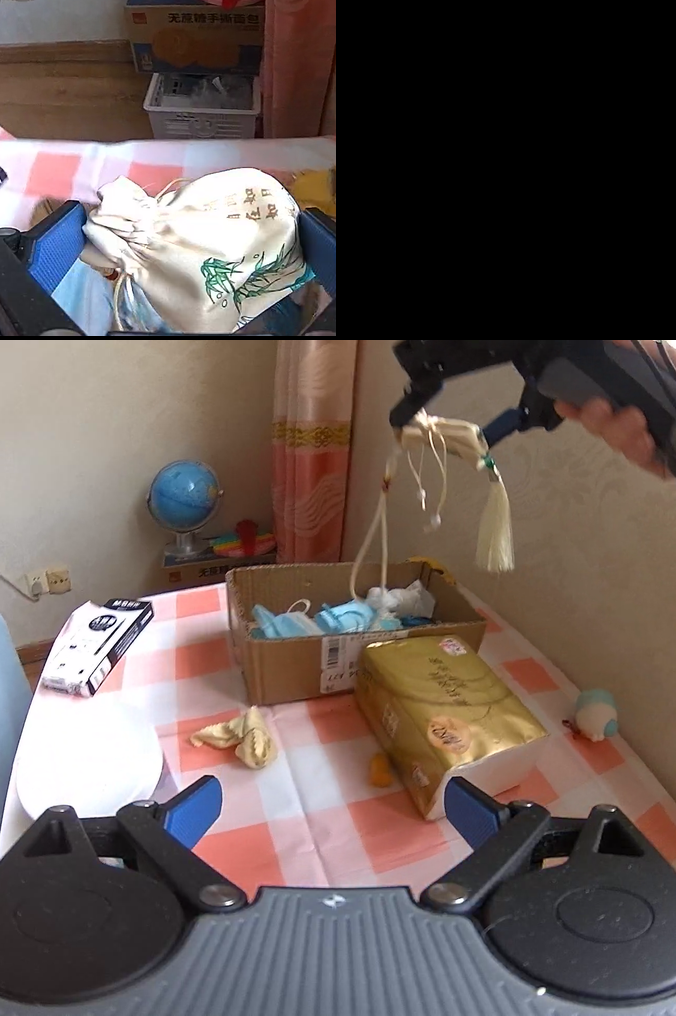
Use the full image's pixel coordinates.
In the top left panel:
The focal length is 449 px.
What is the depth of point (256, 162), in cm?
45.8
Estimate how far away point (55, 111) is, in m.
1.33
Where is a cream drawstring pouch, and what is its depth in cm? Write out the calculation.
Position in the image: (209, 255)
Opposite edges: (111, 262), (299, 244)
Span in the image = sqrt((299 - 111)**2 + (262 - 244)**2) = 189 px
True span ~ 5.8 cm
Distance = focal length * true span / span in the image = 449 * 5.8 / 189 = 13.8 cm
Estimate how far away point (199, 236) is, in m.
0.13
